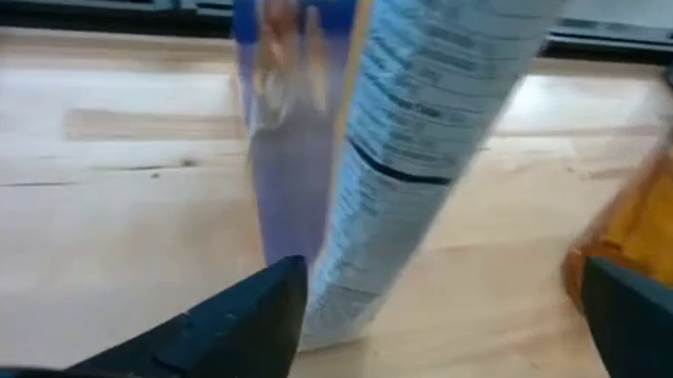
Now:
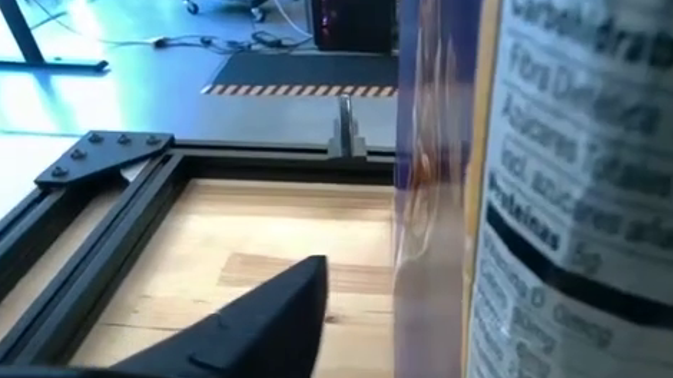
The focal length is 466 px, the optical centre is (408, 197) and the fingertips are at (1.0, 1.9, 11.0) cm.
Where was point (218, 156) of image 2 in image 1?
[16, 1]
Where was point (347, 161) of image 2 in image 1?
[175, 13]
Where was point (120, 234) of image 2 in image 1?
out of view
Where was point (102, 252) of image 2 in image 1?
out of view
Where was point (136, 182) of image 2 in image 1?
out of view
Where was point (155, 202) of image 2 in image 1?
out of view
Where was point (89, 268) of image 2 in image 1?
out of view
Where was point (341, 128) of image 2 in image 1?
out of view
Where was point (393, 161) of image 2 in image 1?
[229, 14]
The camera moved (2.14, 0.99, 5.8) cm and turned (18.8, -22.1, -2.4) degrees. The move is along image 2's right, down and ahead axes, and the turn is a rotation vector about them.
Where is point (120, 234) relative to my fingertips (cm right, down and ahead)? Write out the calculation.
Match in image 1: out of view, so can't triangulate
Depth: about 26.3 cm
Right of the camera = (x - centre x) * depth / focal length = (120 - 408) * 26.3 / 466 = -16.3 cm
Down from the camera = (y - centre y) * depth / focal length = (234 - 197) * 26.3 / 466 = 2.1 cm
From the fingertips = (right, down, depth) - fingertips = (-16.3, 2.1, 26.3) - (1.0, 1.9, 11.0) = (-17.3, 0.2, 15.3) cm
Between the fingers? no
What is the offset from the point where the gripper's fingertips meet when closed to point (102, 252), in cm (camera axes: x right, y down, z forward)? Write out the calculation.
Match in image 1: out of view, so can't triangulate
Depth: about 25.0 cm
Right of the camera: about -16.6 cm
Down from the camera: about 3.0 cm
From the fingertips = (right, down, depth) - fingertips = (-16.6, 3.0, 25.0) - (1.0, 1.9, 11.0) = (-17.6, 1.1, 14.0) cm
Between the fingers? no
